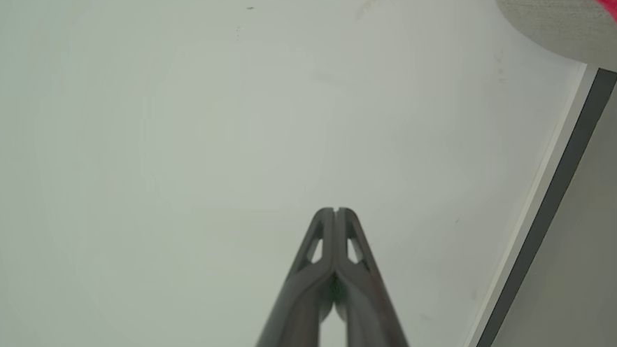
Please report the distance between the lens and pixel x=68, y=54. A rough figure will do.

537 millimeters.

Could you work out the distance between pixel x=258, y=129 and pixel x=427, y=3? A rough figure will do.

322 millimeters.

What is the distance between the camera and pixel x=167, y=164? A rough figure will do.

614 millimeters.

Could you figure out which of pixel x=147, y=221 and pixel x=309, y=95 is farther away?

Pixel x=147, y=221.

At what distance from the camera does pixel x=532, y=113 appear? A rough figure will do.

556 millimeters.

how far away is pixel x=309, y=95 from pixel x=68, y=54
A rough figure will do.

360 millimeters.

